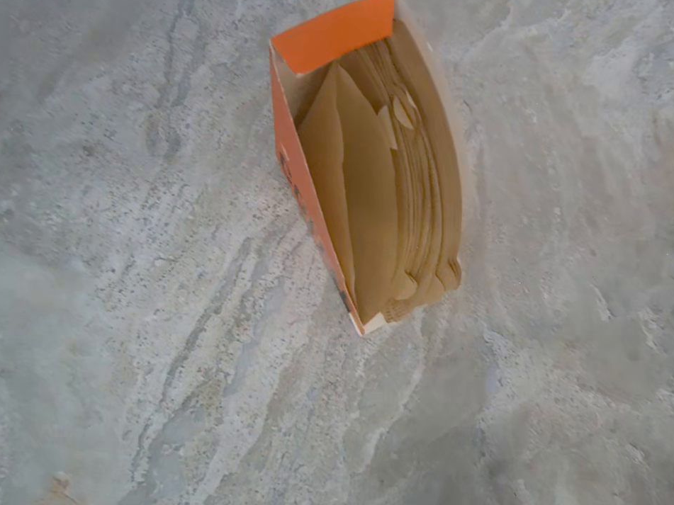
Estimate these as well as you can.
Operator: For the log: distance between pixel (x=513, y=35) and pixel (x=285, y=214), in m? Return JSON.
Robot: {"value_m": 0.189}
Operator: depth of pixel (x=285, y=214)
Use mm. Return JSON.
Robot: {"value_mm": 297}
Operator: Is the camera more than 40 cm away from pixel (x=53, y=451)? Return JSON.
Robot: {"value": false}
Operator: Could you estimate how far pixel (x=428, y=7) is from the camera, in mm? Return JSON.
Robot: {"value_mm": 314}
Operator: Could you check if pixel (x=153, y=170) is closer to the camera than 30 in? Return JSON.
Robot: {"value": true}
